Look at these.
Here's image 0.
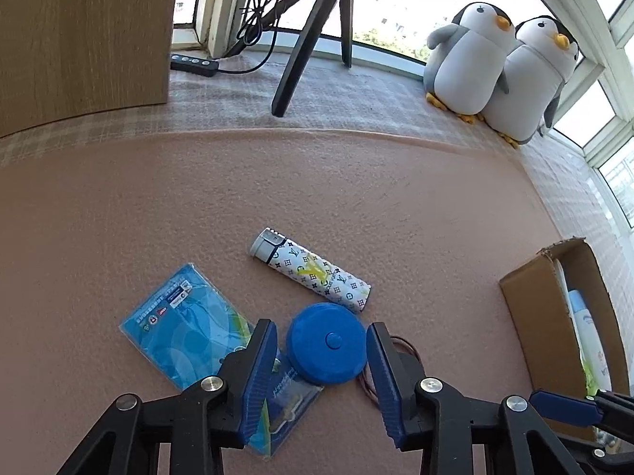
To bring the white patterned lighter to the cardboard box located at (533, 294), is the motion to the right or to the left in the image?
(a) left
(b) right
(b)
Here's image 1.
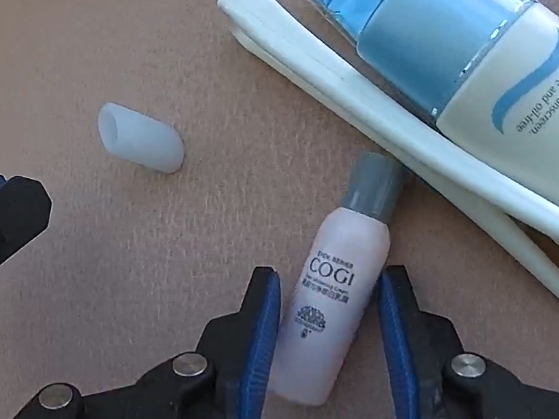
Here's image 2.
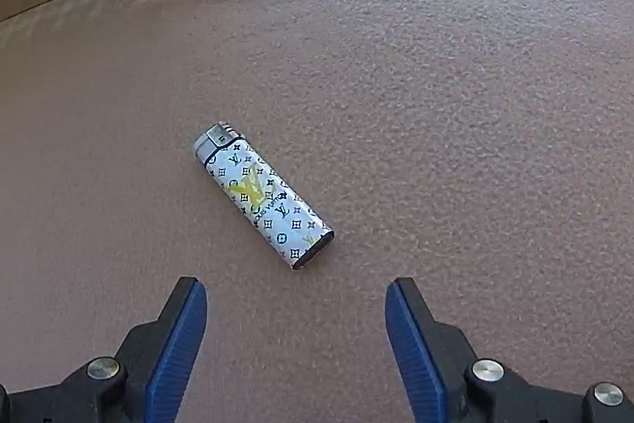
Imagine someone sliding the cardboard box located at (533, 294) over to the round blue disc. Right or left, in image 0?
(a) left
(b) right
(a)
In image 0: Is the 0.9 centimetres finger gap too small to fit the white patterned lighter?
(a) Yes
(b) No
(a)
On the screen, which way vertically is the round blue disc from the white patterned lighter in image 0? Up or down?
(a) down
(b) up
(a)
